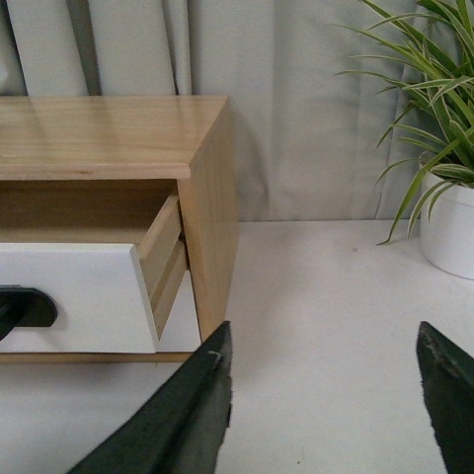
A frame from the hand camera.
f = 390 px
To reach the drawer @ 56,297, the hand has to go left.
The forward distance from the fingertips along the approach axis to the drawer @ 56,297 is 9.9 cm.
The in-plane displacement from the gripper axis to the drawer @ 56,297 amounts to 13.7 cm to the left and 6.8 cm down.
